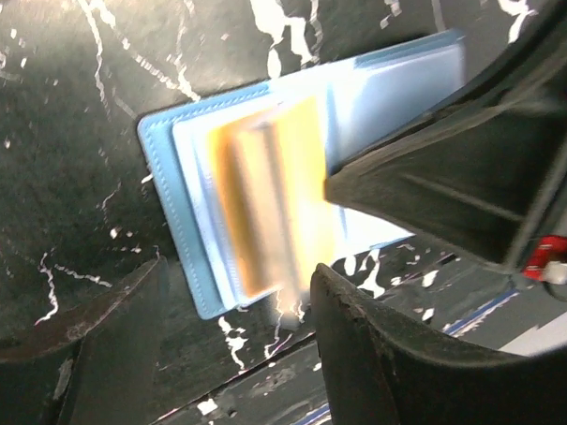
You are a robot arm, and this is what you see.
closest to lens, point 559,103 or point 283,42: point 559,103
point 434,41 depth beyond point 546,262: 54 mm
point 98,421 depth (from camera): 77 mm
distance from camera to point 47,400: 56 mm
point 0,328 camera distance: 158 mm
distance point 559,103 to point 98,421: 154 mm
